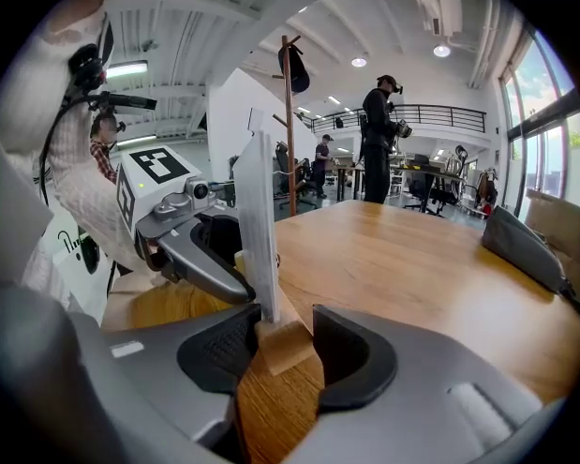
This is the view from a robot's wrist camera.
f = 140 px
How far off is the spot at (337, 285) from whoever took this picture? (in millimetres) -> I'd estimate 183mm.
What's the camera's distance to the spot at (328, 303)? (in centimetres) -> 15.6cm or so.
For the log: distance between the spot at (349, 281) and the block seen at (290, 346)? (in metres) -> ~0.133m
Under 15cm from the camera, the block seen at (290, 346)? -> Yep
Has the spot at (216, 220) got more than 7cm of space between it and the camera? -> Yep
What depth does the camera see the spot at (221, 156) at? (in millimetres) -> The spot at (221, 156) sits about 2365mm away.
